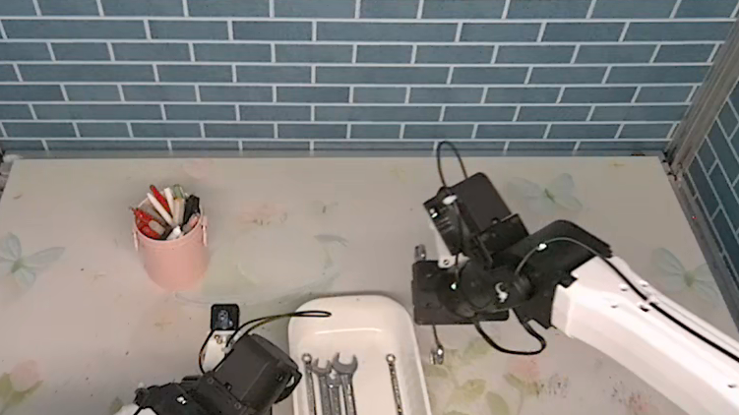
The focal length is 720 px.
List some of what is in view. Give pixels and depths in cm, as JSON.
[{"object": "pens in cup", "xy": [169, 211], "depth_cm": 103.1}]
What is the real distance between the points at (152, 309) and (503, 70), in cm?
65.0
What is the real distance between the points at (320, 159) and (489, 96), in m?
0.30
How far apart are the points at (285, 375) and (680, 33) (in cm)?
82.4
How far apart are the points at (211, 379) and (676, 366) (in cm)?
39.1
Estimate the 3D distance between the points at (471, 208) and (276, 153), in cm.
66.3
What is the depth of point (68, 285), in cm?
107.1
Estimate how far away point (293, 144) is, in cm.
125.7
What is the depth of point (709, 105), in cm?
117.9
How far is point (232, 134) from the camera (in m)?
1.24
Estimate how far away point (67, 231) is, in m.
1.13
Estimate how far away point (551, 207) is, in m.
1.18
